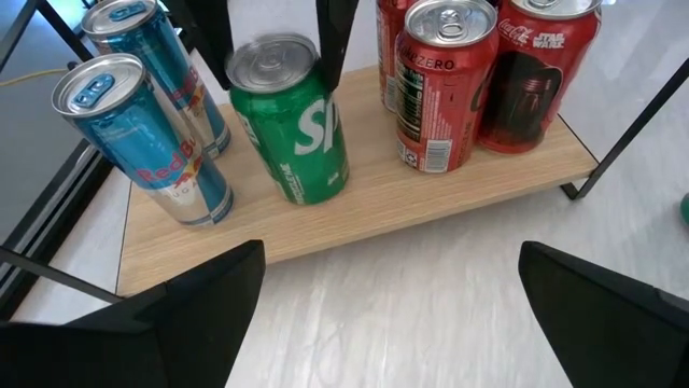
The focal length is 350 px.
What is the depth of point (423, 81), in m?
0.21
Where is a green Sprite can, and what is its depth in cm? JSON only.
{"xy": [291, 119], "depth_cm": 20.1}
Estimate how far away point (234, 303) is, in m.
0.09
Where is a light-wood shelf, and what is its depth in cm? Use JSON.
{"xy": [432, 205], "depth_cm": 27.6}
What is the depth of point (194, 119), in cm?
29.0
